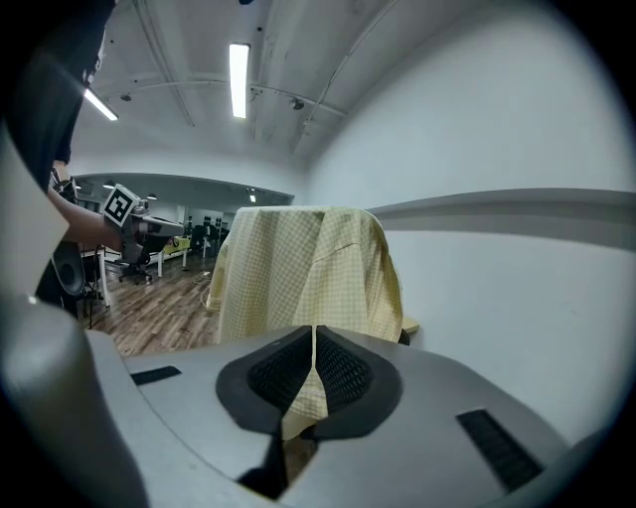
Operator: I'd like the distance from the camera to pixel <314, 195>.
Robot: It's about 8.5 feet away.
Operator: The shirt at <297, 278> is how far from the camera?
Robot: Around 0.6 feet.
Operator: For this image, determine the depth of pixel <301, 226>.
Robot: 0.7 feet from the camera.
